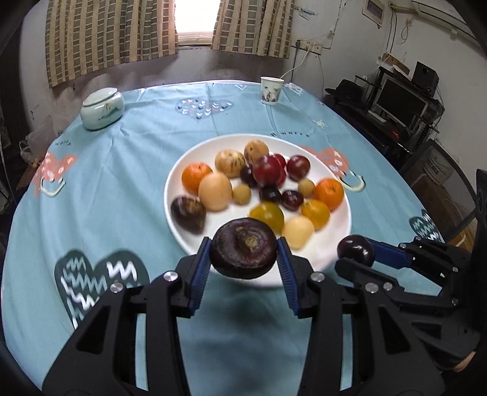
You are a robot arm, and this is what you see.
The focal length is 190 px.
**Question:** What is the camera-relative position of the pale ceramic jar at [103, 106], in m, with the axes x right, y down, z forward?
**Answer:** (-0.349, -0.218, 0.334)

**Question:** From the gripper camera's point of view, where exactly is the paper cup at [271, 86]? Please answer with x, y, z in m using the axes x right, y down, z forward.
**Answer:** (0.084, -0.320, 0.490)

